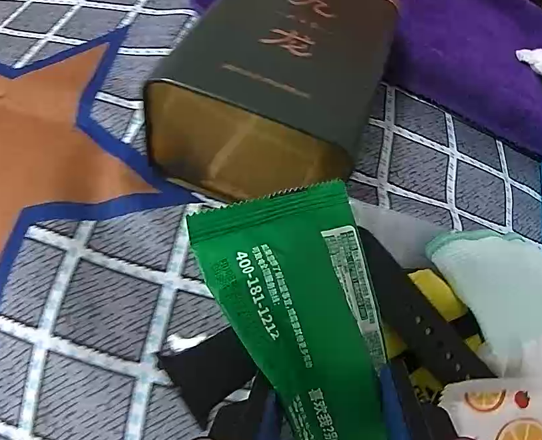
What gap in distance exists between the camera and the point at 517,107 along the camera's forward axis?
0.707 ft

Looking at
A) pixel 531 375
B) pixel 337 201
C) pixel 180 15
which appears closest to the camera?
pixel 337 201

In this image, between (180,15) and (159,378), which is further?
(180,15)

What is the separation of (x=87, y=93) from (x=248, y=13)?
9.5 centimetres

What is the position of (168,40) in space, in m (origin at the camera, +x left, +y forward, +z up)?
(0.061, 0.216, 0.103)

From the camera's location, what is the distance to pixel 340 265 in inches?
3.80

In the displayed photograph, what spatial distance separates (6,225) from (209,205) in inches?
3.67

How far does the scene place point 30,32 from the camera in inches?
8.04

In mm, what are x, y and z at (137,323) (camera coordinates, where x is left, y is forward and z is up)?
(52, 149, -38)

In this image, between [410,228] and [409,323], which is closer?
[409,323]

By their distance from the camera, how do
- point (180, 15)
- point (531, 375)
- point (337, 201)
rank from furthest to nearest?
point (180, 15) > point (531, 375) > point (337, 201)

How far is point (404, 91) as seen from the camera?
0.241 metres

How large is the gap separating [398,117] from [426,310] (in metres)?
0.130

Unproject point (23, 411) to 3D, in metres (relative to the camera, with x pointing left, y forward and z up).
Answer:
(0.097, 0.123, -0.067)

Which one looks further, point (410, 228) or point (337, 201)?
point (410, 228)

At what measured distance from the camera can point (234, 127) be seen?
0.137 m

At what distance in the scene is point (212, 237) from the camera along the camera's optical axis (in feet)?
0.297

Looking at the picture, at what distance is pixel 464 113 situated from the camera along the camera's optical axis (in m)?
0.236

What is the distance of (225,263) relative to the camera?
0.091 meters

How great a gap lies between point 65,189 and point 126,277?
5.1cm

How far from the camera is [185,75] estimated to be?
0.130 m

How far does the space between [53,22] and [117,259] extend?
170 mm
